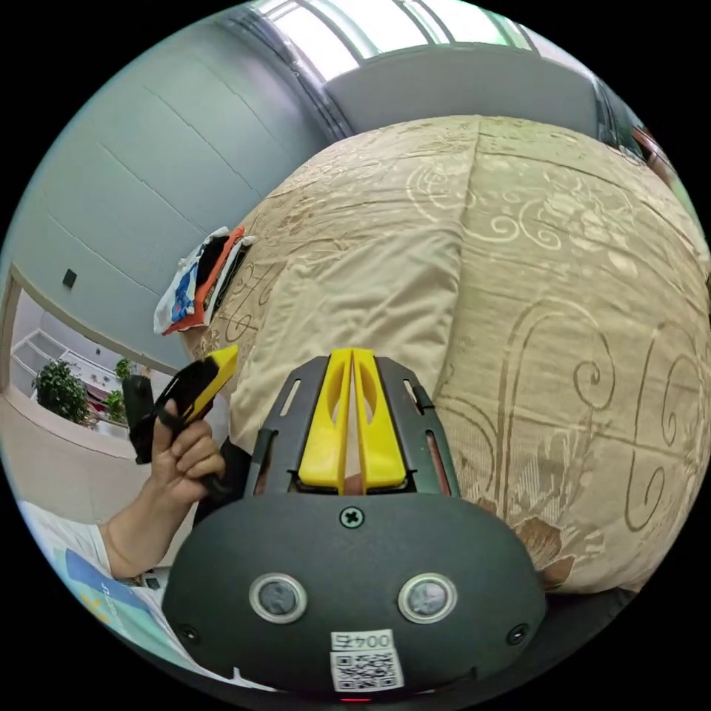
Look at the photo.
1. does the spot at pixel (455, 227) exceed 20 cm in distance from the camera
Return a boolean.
true
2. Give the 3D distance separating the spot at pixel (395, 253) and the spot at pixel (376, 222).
~14.5 cm
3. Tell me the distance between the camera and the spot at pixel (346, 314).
~32.3 cm
